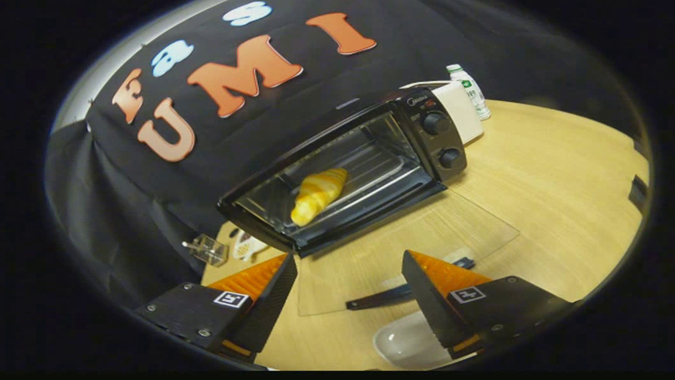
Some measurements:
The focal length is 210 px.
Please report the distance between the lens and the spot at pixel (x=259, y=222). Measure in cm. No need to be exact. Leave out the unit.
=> 32
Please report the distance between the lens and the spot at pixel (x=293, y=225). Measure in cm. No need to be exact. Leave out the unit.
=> 37
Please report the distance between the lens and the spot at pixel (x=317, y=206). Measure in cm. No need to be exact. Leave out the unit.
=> 34
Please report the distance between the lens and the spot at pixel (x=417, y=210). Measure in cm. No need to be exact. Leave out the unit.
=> 32
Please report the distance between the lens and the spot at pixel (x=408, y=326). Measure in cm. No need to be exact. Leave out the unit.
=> 17
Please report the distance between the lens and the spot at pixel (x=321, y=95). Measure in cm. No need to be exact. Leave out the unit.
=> 65
